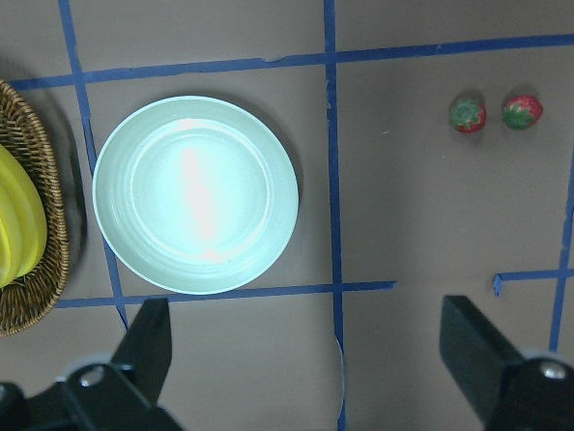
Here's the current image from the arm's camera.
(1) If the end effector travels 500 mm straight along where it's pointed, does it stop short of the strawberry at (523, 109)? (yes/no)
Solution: no
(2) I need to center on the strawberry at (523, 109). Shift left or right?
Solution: right
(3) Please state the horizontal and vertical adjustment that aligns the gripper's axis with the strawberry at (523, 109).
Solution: right by 208 mm; up by 65 mm
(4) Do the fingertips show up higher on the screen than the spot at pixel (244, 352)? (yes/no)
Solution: yes
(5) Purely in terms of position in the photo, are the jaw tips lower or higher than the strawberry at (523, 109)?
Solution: lower
